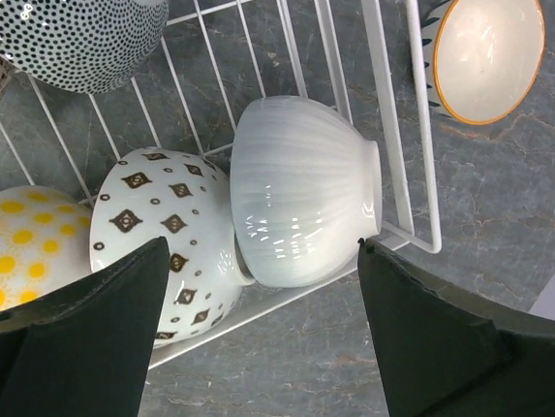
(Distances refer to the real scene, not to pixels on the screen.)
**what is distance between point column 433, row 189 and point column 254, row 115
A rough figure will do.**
A straight line from point column 433, row 189 to point column 254, row 115 would be 11 cm long.

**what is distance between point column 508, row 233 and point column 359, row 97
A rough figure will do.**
A straight line from point column 508, row 233 to point column 359, row 97 would be 26 cm long.

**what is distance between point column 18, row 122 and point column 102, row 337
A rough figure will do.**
A straight line from point column 18, row 122 to point column 102, row 337 would be 23 cm long.

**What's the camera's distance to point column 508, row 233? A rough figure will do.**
Point column 508, row 233 appears at a camera distance of 45 cm.

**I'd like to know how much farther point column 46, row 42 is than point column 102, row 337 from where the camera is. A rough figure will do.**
How much farther point column 46, row 42 is than point column 102, row 337 from the camera: 6 cm.

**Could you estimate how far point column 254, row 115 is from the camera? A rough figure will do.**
Point column 254, row 115 lies at roughly 20 cm from the camera.

